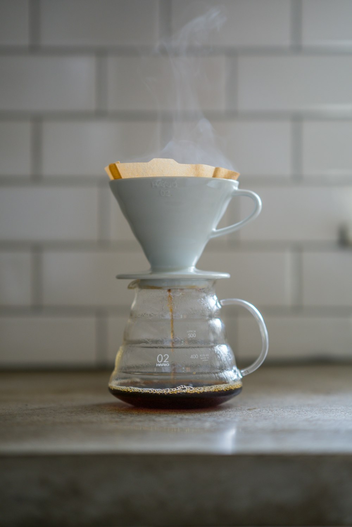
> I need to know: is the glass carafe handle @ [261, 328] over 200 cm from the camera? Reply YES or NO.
NO.
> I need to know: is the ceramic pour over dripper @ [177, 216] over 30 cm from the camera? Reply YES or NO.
YES.
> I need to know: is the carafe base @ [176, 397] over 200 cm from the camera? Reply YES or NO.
NO.
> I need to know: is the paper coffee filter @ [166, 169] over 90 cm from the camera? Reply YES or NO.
NO.
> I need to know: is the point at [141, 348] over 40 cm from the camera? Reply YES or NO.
YES.
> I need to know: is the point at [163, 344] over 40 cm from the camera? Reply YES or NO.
YES.
